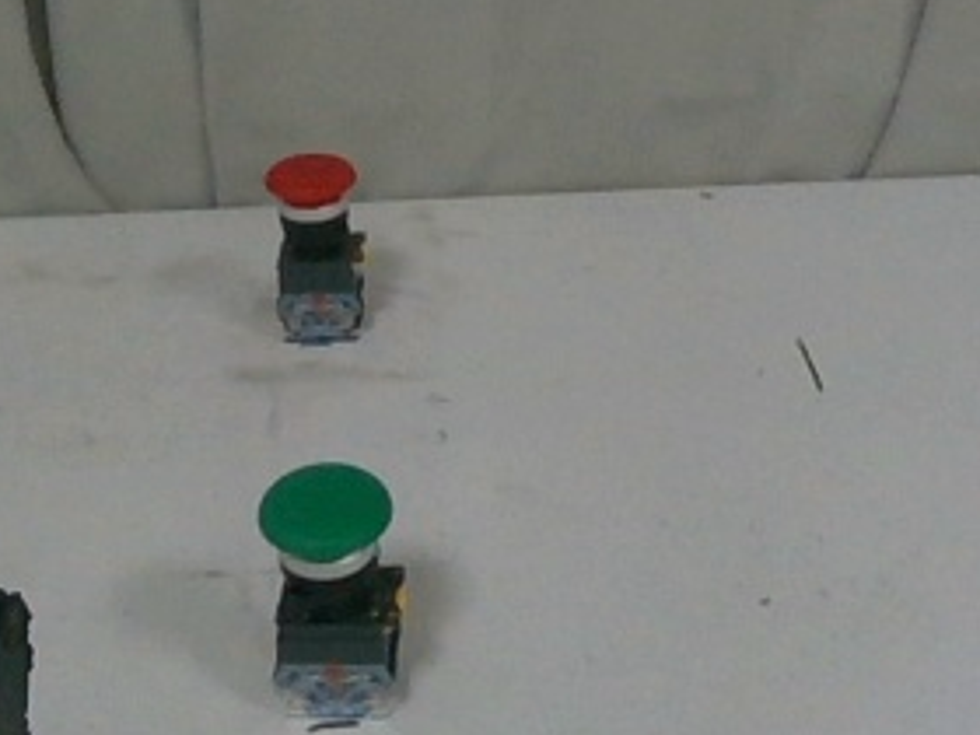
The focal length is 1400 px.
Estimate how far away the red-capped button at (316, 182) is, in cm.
57.3
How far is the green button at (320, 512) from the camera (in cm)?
38.8
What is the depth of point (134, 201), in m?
0.709
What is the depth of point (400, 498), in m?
0.515
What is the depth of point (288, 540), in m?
0.386
